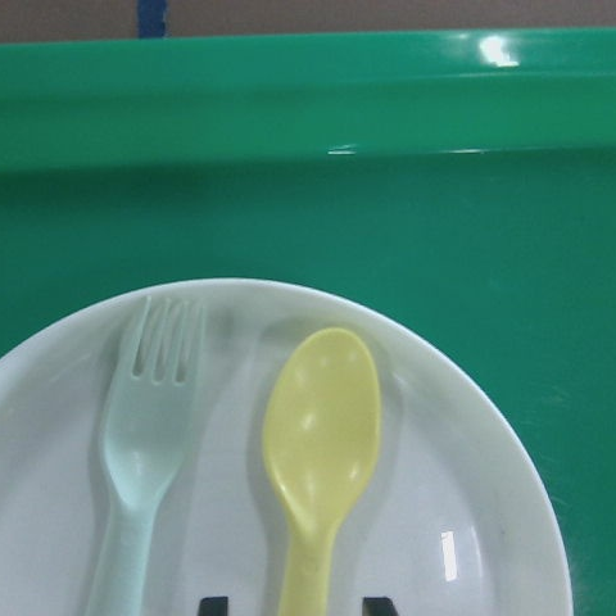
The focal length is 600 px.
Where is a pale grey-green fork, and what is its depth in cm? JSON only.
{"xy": [148, 422], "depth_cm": 17.0}
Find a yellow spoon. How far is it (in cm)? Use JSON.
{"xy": [322, 422], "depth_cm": 17.0}
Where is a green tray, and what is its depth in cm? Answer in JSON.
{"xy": [36, 218], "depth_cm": 18.0}
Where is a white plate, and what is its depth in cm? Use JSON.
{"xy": [460, 512], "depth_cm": 17.8}
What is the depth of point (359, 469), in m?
0.170
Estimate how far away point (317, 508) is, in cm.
16.8
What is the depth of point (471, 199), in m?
0.191
